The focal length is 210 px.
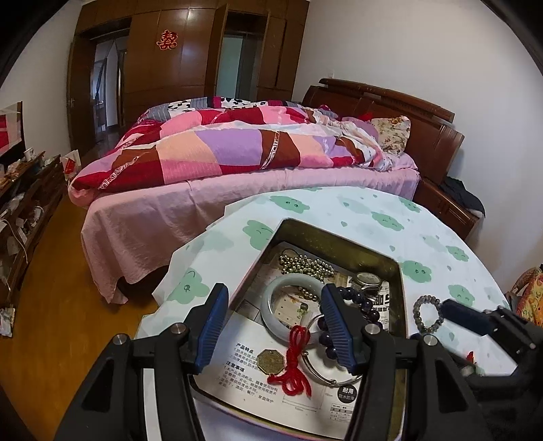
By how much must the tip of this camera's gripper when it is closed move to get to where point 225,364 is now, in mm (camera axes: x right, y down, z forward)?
(-37, 65, 3)

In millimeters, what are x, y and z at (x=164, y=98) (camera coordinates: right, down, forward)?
(-1519, -1887, 2152)

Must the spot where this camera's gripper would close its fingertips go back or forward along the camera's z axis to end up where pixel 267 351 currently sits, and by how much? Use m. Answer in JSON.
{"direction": "forward", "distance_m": 0.022}

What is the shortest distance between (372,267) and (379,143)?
146.3 cm

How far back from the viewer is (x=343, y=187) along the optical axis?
436 millimetres

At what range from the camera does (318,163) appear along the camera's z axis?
35.26 inches

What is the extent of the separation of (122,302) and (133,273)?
0.691 feet

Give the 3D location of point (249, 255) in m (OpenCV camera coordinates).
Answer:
(-0.027, 0.025, 0.235)

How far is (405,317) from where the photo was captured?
14.8 centimetres

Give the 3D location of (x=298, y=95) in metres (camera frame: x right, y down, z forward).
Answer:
(0.392, -2.228, 2.823)

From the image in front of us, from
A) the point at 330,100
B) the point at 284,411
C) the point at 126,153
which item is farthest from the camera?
the point at 330,100

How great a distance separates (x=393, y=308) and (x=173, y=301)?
222 millimetres

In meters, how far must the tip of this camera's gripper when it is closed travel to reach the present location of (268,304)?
0.049

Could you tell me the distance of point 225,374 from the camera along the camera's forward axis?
0.127 m

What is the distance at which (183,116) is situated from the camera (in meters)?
0.821

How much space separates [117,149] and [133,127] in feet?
1.504

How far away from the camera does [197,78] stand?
218.6cm

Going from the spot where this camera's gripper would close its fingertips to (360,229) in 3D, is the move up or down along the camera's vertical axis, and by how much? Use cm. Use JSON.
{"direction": "up", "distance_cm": 4.2}

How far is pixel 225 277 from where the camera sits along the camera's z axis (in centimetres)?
20.7

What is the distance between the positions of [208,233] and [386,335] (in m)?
0.233

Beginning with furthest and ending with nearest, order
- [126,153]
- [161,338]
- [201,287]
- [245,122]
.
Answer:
[245,122], [126,153], [201,287], [161,338]

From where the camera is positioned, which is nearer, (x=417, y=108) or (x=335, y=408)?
(x=335, y=408)

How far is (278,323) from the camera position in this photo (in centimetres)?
16.0

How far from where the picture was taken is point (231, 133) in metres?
0.734

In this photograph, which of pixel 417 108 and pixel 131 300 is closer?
pixel 131 300

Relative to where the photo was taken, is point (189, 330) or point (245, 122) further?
point (245, 122)

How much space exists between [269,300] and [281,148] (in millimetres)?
753
